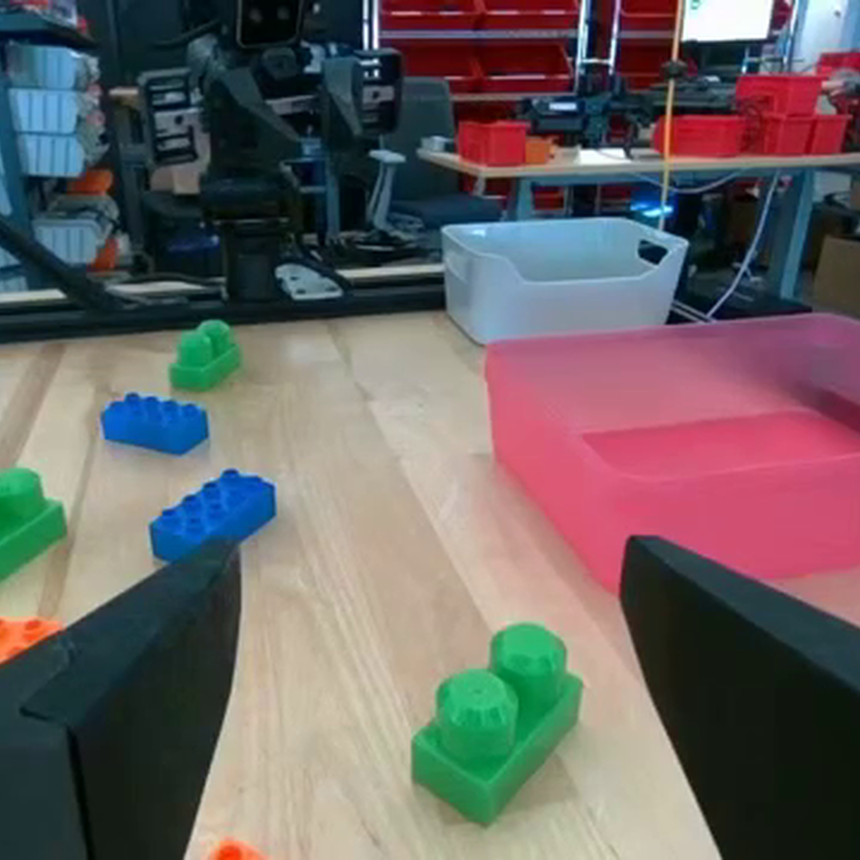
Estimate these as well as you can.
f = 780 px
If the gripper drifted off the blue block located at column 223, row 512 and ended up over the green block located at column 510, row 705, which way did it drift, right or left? Right
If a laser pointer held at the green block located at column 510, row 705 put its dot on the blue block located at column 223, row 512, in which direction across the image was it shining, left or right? Left
